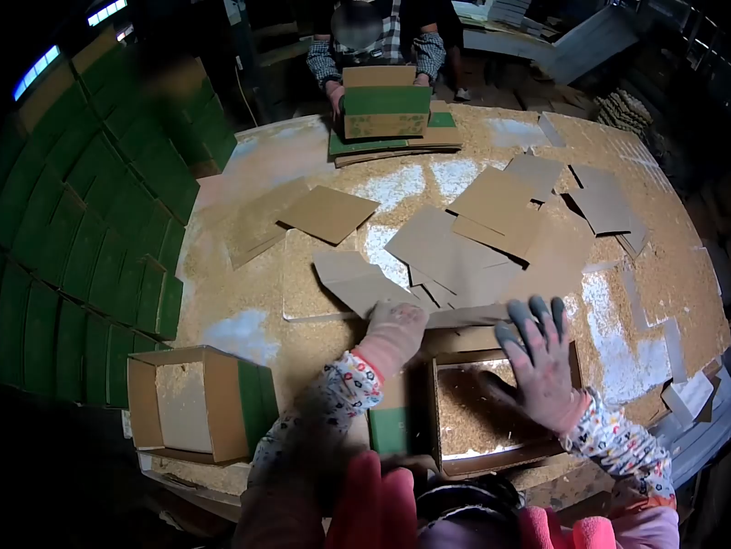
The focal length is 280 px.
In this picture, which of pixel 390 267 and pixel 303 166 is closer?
pixel 390 267

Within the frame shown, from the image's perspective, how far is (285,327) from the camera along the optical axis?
65.4cm

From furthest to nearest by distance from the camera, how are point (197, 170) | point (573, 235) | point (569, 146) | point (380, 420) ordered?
point (197, 170), point (569, 146), point (573, 235), point (380, 420)

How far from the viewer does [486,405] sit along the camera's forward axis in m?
0.452

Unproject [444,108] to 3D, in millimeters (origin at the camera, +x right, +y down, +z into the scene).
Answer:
(293, -667, 956)

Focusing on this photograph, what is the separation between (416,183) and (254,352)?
0.684 m

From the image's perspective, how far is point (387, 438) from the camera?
1.661 ft

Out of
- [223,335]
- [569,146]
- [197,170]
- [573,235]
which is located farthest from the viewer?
[197,170]

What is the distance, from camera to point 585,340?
58.6 centimetres

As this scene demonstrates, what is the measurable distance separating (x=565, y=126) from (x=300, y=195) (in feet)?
3.770

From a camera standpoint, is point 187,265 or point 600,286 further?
point 187,265

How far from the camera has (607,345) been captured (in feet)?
1.881

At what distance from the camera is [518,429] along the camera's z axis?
42.6cm

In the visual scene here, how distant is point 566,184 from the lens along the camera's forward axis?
719mm

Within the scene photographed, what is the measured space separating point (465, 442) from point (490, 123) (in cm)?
114.6

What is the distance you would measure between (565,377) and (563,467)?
0.567 m

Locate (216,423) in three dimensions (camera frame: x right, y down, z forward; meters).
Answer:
(-0.249, 0.232, 0.362)

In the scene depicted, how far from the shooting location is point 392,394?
554 mm

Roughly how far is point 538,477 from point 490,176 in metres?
0.924

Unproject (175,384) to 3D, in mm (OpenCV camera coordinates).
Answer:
(-423, 228, 475)

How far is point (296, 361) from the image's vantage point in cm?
63.3

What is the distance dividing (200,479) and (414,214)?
1.045 m
